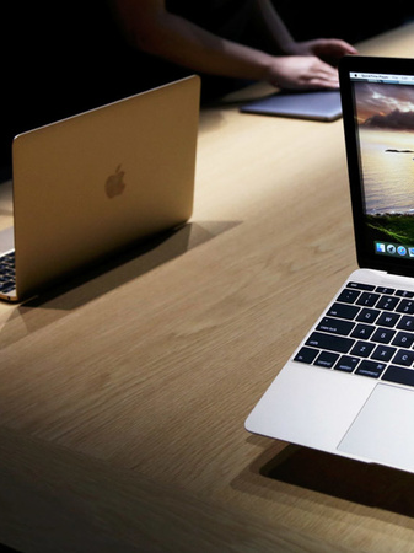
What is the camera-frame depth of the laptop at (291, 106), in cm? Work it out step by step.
Edges: (240, 108), (342, 108)
Real size parallel to the image plane ≈ 24.7 cm
Apparent size = 342 - 240 = 102 px
Focal length ≈ 890 px
Depth = focal length × real size / apparent size = 890 × 24.7 / 102 = 215.5 cm
